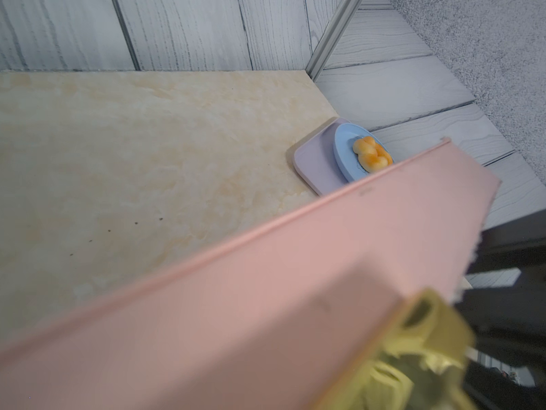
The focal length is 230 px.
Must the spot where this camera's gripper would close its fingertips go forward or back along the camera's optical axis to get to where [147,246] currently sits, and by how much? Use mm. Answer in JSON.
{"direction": "forward", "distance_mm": 152}

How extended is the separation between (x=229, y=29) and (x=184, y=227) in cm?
31.5

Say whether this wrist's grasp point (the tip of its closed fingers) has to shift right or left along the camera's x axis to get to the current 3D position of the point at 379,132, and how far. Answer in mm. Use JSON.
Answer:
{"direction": "right", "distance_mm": 277}

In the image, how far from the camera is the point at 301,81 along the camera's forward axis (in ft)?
1.857

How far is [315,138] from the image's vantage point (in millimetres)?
477

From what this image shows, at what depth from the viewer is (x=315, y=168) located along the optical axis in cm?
42.6

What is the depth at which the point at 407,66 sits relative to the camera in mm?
510

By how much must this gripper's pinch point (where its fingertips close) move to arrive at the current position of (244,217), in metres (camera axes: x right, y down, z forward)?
(-0.046, -0.038, 0.220)

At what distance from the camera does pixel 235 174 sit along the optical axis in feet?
1.115

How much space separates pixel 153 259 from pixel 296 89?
0.459m

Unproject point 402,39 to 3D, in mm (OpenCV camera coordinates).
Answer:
(293, -347, 503)

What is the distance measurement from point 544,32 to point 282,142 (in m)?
0.487

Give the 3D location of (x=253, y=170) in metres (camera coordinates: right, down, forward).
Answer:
(-0.028, -0.048, 0.359)

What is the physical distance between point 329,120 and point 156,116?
14.58 inches

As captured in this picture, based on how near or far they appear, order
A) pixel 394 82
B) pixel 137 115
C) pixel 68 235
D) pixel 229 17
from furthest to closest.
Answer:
pixel 394 82 > pixel 229 17 > pixel 137 115 > pixel 68 235

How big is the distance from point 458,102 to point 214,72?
51.1 cm

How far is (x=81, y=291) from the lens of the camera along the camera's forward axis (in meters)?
0.205

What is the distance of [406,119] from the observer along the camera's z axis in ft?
1.775

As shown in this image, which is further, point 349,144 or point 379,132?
point 379,132

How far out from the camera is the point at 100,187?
0.252m

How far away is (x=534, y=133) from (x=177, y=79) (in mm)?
666

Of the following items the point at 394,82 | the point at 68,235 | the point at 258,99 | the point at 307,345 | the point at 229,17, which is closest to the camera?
the point at 307,345

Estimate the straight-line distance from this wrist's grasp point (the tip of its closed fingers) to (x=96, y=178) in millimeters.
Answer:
260

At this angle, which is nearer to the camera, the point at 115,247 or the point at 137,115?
the point at 115,247

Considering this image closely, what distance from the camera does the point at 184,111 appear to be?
0.355 m

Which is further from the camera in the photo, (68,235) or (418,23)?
(418,23)

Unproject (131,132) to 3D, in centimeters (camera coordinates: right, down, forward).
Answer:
(-16.8, -8.2, 29.9)
